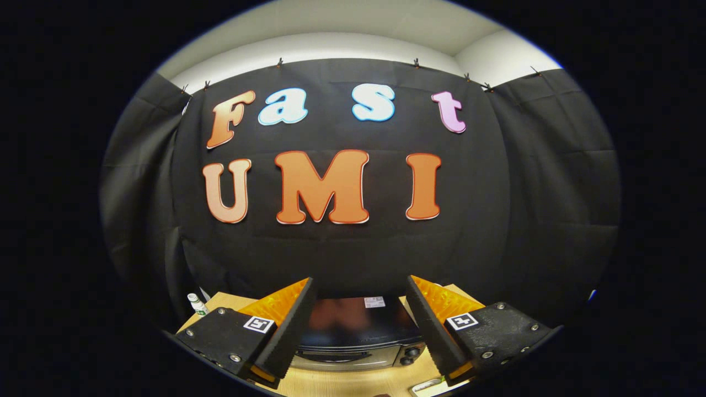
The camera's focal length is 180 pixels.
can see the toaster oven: YES
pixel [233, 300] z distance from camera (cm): 53
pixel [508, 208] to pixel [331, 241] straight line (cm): 90
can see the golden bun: NO
